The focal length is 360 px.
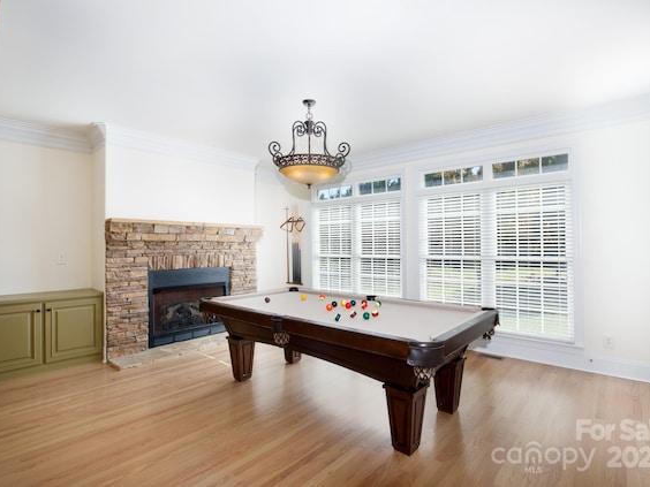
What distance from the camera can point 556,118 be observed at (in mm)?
3865

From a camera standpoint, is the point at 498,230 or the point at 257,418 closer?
the point at 257,418

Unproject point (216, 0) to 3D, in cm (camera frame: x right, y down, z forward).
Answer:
(-62, -138, 205)

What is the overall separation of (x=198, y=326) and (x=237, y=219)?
164 cm

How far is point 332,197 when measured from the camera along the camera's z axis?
617 centimetres

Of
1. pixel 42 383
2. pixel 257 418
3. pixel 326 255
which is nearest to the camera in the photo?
pixel 257 418

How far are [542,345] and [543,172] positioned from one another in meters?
1.93

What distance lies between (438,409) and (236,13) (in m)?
3.16

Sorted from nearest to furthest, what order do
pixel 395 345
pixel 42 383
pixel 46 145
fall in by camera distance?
1. pixel 395 345
2. pixel 42 383
3. pixel 46 145

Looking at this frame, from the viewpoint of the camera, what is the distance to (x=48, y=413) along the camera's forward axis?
292 cm

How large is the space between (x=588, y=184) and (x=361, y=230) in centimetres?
299

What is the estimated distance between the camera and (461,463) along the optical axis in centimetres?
222

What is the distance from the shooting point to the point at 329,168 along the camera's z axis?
308cm

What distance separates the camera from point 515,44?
2488 millimetres

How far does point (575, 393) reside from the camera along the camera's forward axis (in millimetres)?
3206

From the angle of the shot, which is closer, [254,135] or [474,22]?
[474,22]

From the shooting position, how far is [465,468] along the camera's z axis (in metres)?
2.18

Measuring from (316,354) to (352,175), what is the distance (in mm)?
3653

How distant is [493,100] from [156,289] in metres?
4.40

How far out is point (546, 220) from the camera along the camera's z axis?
4.00 metres

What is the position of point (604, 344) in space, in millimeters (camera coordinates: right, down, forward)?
(2844, 1032, 3680)

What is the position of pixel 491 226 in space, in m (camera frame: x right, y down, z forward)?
(2.02, -0.21, 4.38)

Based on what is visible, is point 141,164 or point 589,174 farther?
point 141,164
